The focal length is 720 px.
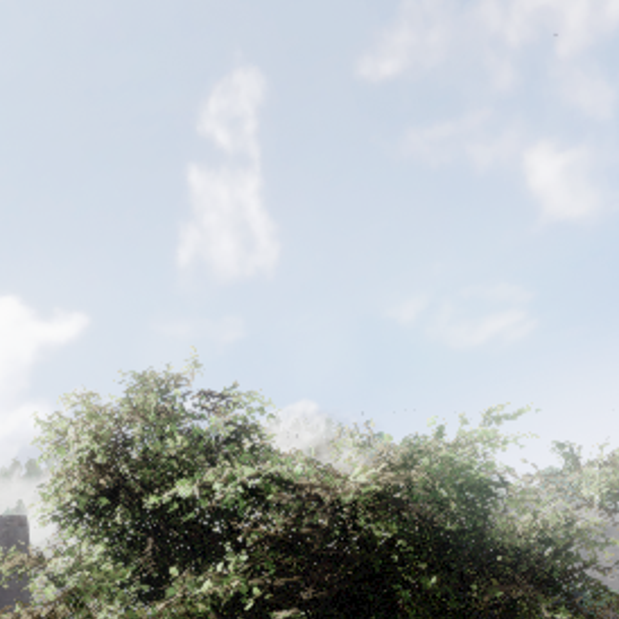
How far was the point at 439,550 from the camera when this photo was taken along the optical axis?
9.75 metres

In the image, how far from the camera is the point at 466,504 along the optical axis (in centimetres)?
986

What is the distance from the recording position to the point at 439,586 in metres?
9.31

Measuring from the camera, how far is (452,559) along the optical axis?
9342 mm

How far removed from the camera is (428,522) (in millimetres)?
9230

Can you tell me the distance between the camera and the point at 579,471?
13.6m
